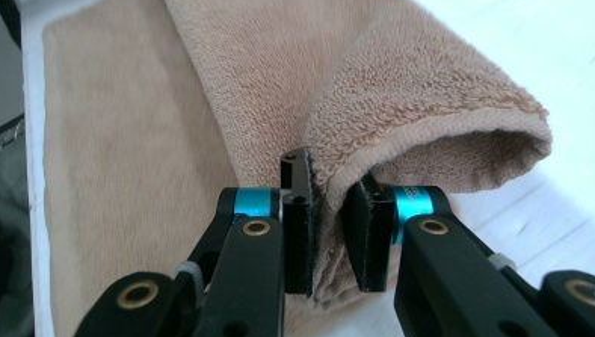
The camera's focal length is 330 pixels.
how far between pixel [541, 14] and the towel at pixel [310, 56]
12.5 centimetres
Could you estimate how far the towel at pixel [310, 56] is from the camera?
Around 17.4 centimetres.
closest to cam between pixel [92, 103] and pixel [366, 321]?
Going with pixel [366, 321].
